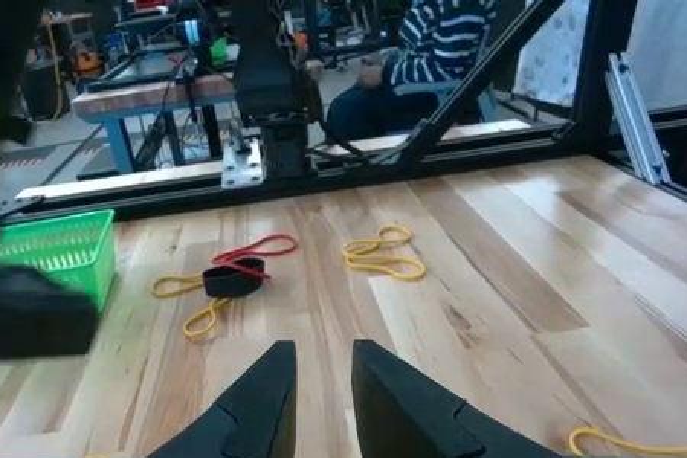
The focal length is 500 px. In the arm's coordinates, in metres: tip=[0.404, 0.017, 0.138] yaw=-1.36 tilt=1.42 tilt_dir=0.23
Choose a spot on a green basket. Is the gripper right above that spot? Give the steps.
Green basket: pixel (64, 245)
Where the gripper would land: below the image
Offset right in the image ≈ -0.240 m
Offset up in the image ≈ 0.346 m
Image right, in the arm's axes = (cos(yaw), sin(yaw)) = (cos(-1.36), sin(-1.36)) = (0.209, -0.978)
Image up, in the arm's axes = (-sin(yaw), cos(yaw)) = (0.978, 0.209)
Move = offset right × image right + offset up × image up = -0.240 × (0.209, -0.978) + 0.346 × (0.978, 0.209) = (0.288, 0.307) m
New position = tip + move = (0.404, 0.017) + (0.288, 0.307) = (0.692, 0.324) m
Length of the move = √(0.288² + 0.307²) = 0.421 m
Lined up (within 0.02 m)? 0.421 ≥ 0.02, so no
